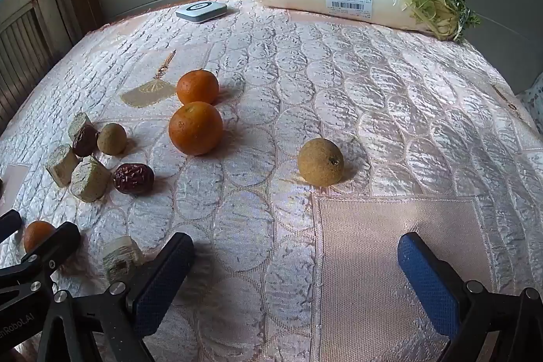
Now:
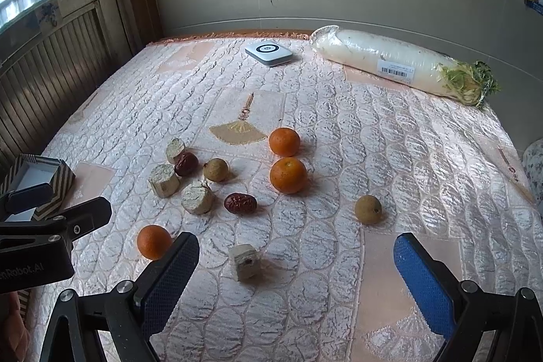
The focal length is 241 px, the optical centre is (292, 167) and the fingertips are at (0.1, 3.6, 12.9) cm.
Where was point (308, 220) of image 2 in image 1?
[226, 191]
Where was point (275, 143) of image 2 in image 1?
[182, 91]
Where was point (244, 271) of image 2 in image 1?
[119, 281]
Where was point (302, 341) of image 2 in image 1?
out of view
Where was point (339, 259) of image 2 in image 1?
[279, 251]
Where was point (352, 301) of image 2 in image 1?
[307, 325]
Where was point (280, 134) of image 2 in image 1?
[188, 78]
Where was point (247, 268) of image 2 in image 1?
[122, 276]
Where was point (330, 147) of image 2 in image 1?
[264, 88]
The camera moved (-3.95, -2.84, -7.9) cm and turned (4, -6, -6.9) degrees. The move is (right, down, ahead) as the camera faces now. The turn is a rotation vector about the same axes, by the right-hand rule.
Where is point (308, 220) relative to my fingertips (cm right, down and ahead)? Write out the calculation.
In image 1: (226, 191)
Lens distortion: small
Without the rotation = (226, 191) rotated by (-4, 6, 6.9) degrees = (249, 201)
Parallax in x = 249 − 308 = -59 px
Pixels from centre = 249 − 292 = -43 px
Depth = (focal length × move right − pixels from centre × move ahead) / parallax = (241 × (-3.95) − (-43) × (-7.9)) / (-59) = (-951.95 − 339.7) / (-59) = -1291.65 / (-59) = 21.9 cm
Right of the camera = (x − centre x) × depth / focal length = (308 − 292) × 21.9 / 241 = 1.5 cm
Down from the camera = (y − centre y) × depth / focal length = (220 − 167) × 21.9 / 241 = 4.8 cm
From the fingertips = (right, down, depth) − fingertips = (1.5, 4.8, 21.9) − (0.1, 3.6, 12.9) = (1.4, 1.2, 9.0) cm
Is that point where the fingertips would close? no
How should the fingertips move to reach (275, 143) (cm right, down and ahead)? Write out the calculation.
In image 1: (182, 91)
Lens distortion: too large to triangulate
Estimated depth ≈ 24.7 cm
Right of the camera = (x − centre x) × depth / focal length = (275 − 292) × 24.7 / 241 = -1.7 cm
Down from the camera = (y − centre y) × depth / focal length = (143 − 167) × 24.7 / 241 = -2.5 cm
From the fingertips = (right, down, depth) − fingertips = (-1.7, -2.5, 24.7) − (0.1, 3.6, 12.9) = (-1.8, -6.1, 11.8) cm
Is that point where the fingertips would close? no
